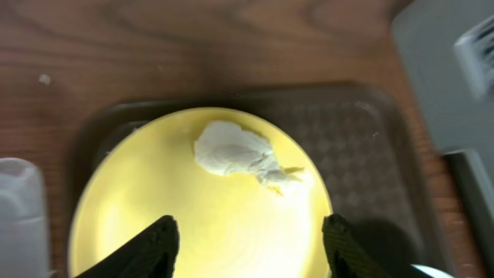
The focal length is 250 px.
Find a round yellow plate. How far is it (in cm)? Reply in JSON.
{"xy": [249, 228], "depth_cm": 20.5}
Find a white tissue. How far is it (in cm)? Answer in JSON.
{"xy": [232, 150], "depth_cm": 19.8}
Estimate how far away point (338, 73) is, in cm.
26.5
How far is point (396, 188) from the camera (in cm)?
24.2
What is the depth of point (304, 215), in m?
0.211
